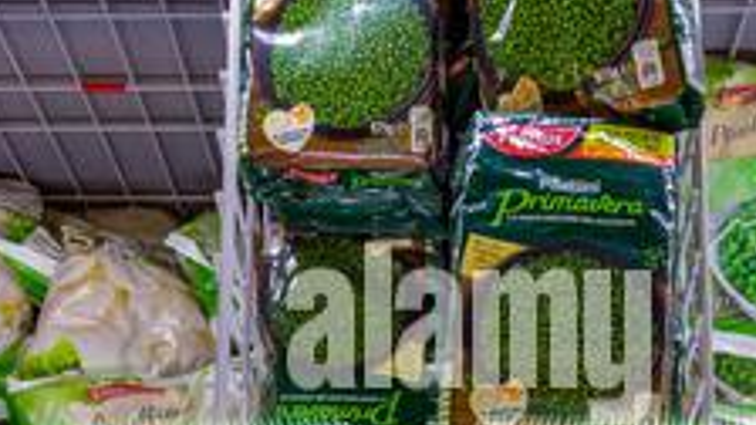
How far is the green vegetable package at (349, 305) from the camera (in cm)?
160.3
